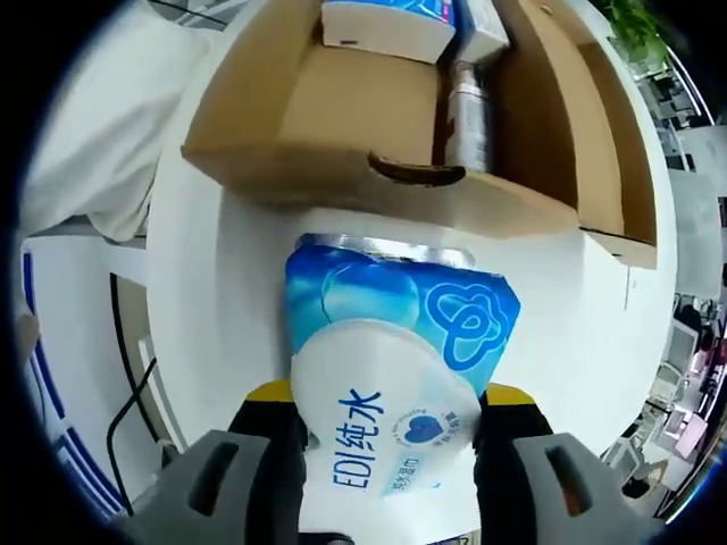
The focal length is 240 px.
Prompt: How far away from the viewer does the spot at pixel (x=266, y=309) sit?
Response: 0.144 m

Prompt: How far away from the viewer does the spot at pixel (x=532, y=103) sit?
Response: 0.091 m

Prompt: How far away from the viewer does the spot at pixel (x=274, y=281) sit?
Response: 0.143 m

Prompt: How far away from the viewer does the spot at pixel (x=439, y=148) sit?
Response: 0.147 m

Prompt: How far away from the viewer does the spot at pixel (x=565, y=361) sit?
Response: 0.194 m

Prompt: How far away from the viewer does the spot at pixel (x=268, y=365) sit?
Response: 0.147 m

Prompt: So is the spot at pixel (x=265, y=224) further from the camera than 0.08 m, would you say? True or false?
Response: True

